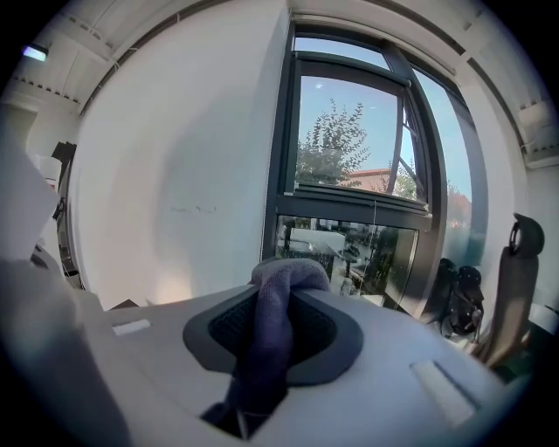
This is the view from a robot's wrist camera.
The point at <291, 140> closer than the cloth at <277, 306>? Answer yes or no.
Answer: No
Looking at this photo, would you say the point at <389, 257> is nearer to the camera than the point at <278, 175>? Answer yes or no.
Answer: No
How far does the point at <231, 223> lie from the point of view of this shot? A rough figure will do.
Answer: 21 centimeters, roughly.
